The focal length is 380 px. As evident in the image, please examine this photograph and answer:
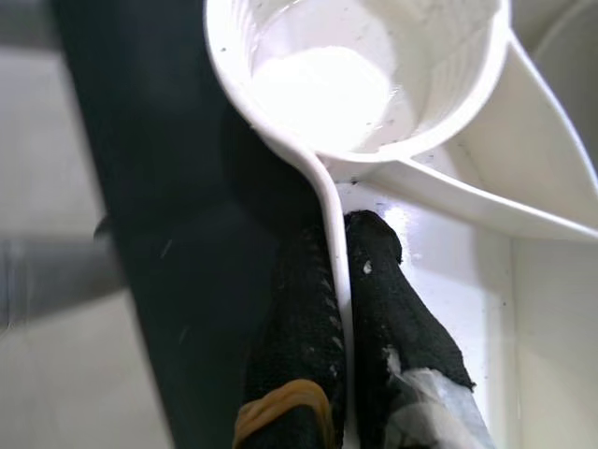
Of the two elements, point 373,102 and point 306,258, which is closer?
point 306,258

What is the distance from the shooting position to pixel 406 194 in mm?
123

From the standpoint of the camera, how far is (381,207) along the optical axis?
12.2cm

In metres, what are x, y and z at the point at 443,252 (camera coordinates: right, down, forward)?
(0.049, 0.011, 0.125)

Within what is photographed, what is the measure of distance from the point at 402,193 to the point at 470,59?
0.147ft

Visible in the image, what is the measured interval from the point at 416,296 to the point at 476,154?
0.088 m

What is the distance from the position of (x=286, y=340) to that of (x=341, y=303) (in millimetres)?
15

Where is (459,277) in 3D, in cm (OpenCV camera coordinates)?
(5.5, 2.0, 12.7)

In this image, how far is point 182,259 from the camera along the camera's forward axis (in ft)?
0.411

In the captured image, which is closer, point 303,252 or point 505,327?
point 303,252

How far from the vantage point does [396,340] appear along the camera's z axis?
0.192 ft

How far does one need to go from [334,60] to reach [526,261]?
98 mm

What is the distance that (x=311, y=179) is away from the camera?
7.3 cm

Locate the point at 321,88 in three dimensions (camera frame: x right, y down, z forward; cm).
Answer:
(0.8, -4.5, 12.9)

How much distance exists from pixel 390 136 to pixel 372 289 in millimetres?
72

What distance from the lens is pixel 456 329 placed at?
0.411ft

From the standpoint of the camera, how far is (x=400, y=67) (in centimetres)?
13.2

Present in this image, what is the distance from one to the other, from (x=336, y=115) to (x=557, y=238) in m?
0.083

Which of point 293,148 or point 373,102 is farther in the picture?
point 373,102

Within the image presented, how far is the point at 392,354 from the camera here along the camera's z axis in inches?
2.28

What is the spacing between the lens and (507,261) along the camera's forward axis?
13.2 cm
